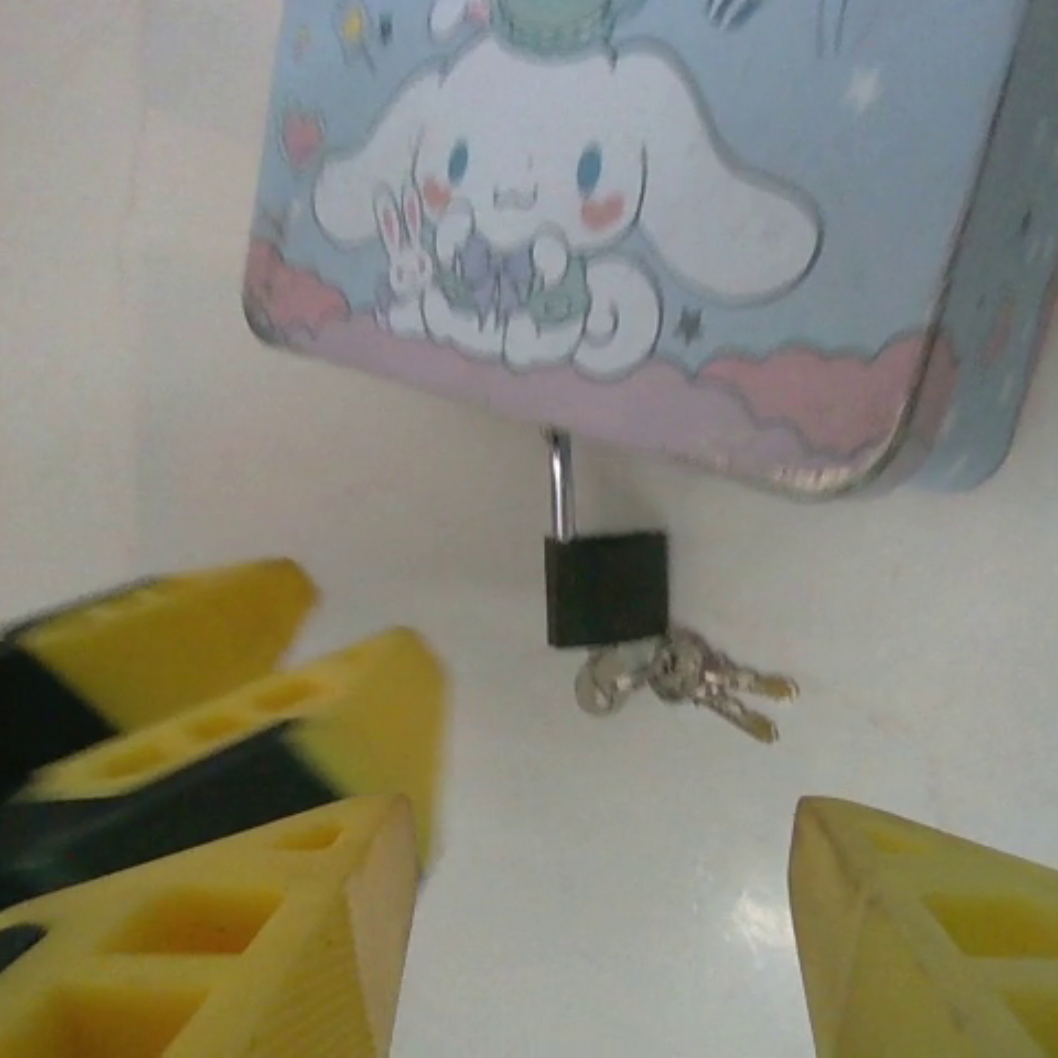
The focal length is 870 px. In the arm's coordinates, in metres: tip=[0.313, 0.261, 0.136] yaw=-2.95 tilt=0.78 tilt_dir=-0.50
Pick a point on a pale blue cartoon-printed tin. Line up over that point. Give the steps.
Pale blue cartoon-printed tin: pixel (750, 241)
Going straight down, the gripper lands at: (937, 686)
Error right in the image ≈ -0.007 m
Error up in the image ≈ 0.079 m
Image right, in the arm's axes = (cos(yaw), sin(yaw)) = (cos(-2.95), sin(-2.95)) = (-0.982, -0.190)
Image up, in the arm's axes = (-sin(yaw), cos(yaw)) = (0.190, -0.982)
Move = error right * image right + error up * image up = -0.007 * (-0.982, -0.190) + 0.079 * (0.190, -0.982) = (0.022, -0.076) m
Target = tip + move = (0.313, 0.261) + (0.022, -0.076) = (0.335, 0.185) m
Length of the move = sqrt(0.022^2 + (-0.076)^2) = 0.079 m
Lined up before the move (within 0.02 m)? 0.079 >= 0.02, so no
